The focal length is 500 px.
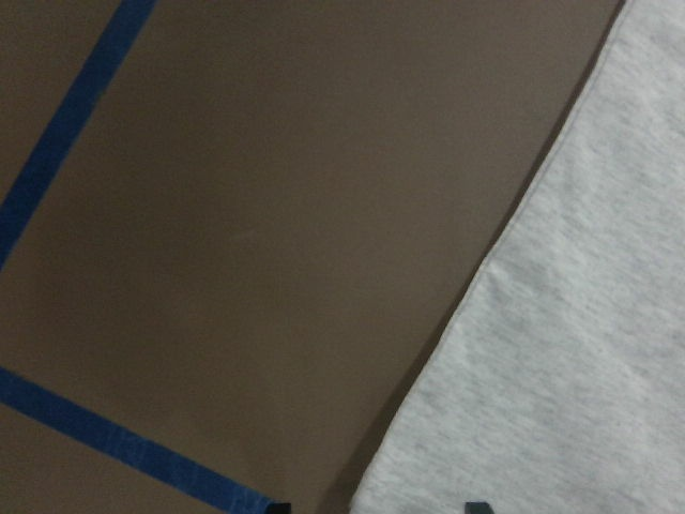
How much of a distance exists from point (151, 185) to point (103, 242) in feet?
0.079

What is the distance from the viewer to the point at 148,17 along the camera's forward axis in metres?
0.165

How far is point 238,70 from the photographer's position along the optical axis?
167mm

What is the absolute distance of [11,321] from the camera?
15.8 centimetres

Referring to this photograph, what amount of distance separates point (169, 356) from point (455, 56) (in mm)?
140

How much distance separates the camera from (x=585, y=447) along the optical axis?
17.0cm

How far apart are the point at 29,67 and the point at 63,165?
0.111 ft

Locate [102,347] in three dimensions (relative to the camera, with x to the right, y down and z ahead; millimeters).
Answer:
(-77, 28, 160)

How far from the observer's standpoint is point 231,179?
0.165 m

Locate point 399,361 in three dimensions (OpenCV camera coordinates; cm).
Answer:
(1.9, 3.4, 16.7)

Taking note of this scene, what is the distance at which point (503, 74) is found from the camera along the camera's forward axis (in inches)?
6.82

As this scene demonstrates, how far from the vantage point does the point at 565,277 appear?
6.76 inches

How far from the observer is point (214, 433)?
0.162 meters

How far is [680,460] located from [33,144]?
24.3 cm

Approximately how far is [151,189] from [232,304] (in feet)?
0.152

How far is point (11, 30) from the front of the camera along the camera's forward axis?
161mm

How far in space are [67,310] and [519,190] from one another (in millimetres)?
155

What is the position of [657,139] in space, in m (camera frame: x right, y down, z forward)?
(0.112, -0.043, 0.176)
